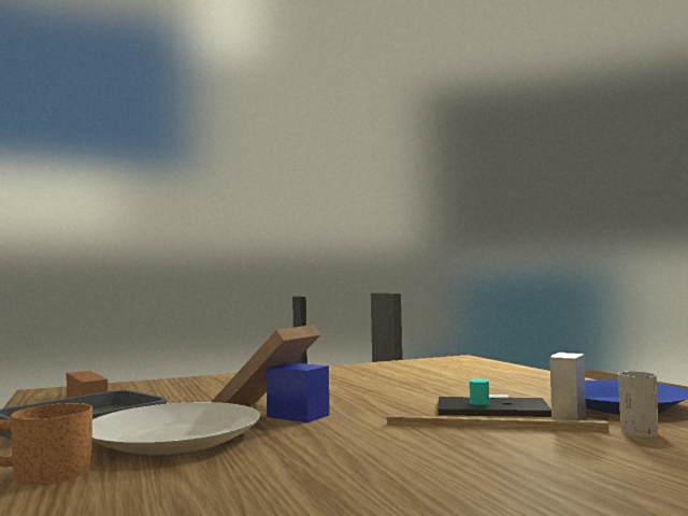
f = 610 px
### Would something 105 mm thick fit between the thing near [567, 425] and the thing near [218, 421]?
yes

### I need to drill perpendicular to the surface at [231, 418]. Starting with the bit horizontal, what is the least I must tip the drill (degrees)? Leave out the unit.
61

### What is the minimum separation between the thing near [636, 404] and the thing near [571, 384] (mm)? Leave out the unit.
54

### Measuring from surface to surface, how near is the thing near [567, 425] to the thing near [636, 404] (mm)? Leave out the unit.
15

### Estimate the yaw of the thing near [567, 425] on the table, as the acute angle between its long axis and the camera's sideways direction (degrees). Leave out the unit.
12

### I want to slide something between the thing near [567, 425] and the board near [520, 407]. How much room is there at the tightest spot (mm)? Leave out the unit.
57

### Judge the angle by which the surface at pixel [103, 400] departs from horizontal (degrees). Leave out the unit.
89

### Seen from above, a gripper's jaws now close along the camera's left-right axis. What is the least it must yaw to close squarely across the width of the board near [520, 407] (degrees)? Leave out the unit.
81

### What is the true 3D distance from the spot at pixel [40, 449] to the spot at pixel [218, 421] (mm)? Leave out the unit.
262

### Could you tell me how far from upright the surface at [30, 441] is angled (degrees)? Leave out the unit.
1

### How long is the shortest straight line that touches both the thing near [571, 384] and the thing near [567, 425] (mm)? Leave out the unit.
31

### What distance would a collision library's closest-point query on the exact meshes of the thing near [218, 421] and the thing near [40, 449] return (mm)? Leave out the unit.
12

